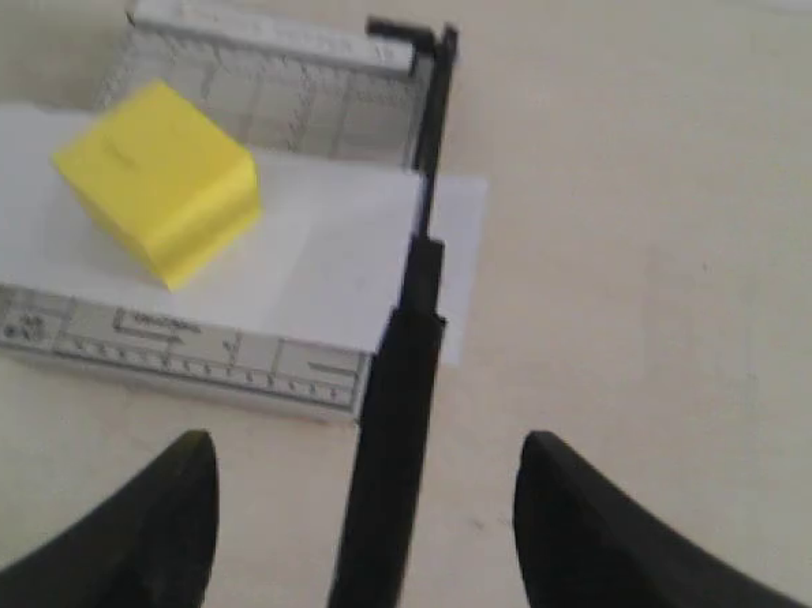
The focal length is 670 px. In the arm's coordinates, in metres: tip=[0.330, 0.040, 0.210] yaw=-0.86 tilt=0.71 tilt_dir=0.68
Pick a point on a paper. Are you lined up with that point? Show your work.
Paper: at (315, 273)
Where the gripper would land, going straight down: (355, 508)
Error right in the image ≈ -0.019 m
Error up in the image ≈ 0.119 m
Image right, in the arm's axes = (cos(yaw), sin(yaw)) = (cos(-0.86), sin(-0.86)) = (0.652, -0.758)
Image up, in the arm's axes = (-sin(yaw), cos(yaw)) = (0.758, 0.652)
Move = error right · image right + error up · image up = -0.019 · (0.652, -0.758) + 0.119 · (0.758, 0.652) = (0.078, 0.092) m
Goal = tip + move = (0.330, 0.040) + (0.078, 0.092) = (0.408, 0.132) m
Distance to move = √(0.078² + 0.092²) = 0.121 m
Lined up (within 0.02 m)? 0.121 ≥ 0.02, so no
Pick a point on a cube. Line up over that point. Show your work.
Cube: at (154, 171)
Where the gripper would land, going straight down: (355, 508)
Error right in the image ≈ -0.087 m
Error up in the image ≈ 0.140 m
Image right, in the arm's axes = (cos(yaw), sin(yaw)) = (cos(-0.86), sin(-0.86)) = (0.652, -0.758)
Image up, in the arm's axes = (-sin(yaw), cos(yaw)) = (0.758, 0.652)
Move = error right · image right + error up · image up = -0.087 · (0.652, -0.758) + 0.140 · (0.758, 0.652) = (0.049, 0.157) m
Goal = tip + move = (0.330, 0.040) + (0.049, 0.157) = (0.379, 0.197) m
Distance to move = √(0.049² + 0.157²) = 0.164 m
Lined up to begin with (within 0.02 m)? 0.164 ≥ 0.02, so no
